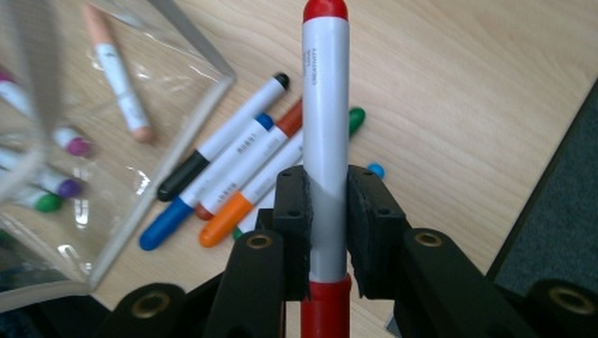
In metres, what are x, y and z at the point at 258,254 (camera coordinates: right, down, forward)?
(-0.009, 0.019, 0.068)

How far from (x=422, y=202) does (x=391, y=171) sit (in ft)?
0.107

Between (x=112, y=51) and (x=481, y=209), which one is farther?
(x=112, y=51)

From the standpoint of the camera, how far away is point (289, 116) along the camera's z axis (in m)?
0.232

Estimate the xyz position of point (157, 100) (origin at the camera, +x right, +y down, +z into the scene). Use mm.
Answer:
(-117, -57, 253)

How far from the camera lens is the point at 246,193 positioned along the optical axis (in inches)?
8.86

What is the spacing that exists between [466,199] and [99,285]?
288 millimetres

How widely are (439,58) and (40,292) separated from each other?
32.5 cm

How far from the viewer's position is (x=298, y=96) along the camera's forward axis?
24.9 cm

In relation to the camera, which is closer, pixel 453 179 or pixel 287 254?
pixel 287 254

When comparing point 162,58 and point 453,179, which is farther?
point 162,58

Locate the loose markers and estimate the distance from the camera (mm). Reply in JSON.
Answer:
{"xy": [226, 169], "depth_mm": 229}

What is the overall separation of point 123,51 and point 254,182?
6.52 inches

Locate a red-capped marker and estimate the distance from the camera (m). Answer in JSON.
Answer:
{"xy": [325, 111], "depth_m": 0.103}

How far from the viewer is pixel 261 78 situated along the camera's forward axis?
25.3 centimetres

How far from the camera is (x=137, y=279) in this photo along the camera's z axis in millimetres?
234

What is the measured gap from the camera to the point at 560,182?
85.3cm

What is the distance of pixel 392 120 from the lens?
242 mm

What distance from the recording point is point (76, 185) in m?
0.242
